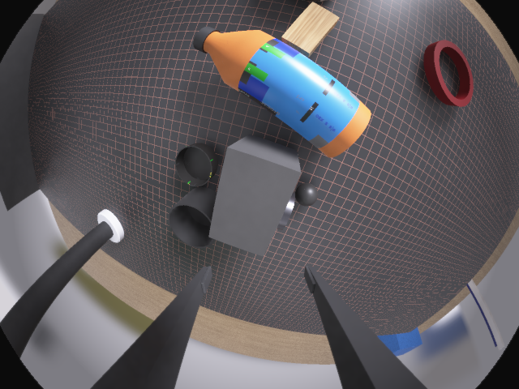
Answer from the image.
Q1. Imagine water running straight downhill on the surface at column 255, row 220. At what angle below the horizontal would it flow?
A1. 0 degrees.

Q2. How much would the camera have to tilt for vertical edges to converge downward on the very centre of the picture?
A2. 28 degrees.

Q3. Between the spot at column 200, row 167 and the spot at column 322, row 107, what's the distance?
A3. 17.6 cm.

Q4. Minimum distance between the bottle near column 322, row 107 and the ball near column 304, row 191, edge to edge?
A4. 4.4 cm.

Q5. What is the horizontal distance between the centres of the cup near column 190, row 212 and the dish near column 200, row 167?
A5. 7.4 cm.

